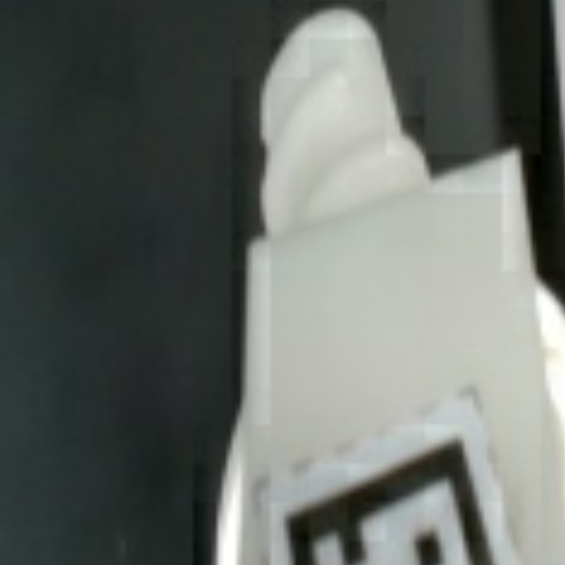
Q1. Range to the spot at (89, 108)? Answer in a sentence.
A1. From where the picture was taken, the spot at (89, 108) is about 0.196 meters away.

Q2. The spot at (50, 137) is how far from the camera? Answer in a sentence.
A2. By my estimate, the spot at (50, 137) is 0.195 meters from the camera.

Q3. If I'm looking through this camera, how far away is the spot at (118, 89)? Answer in a sentence.
A3. In camera coordinates, the spot at (118, 89) has a depth of 0.196 meters.

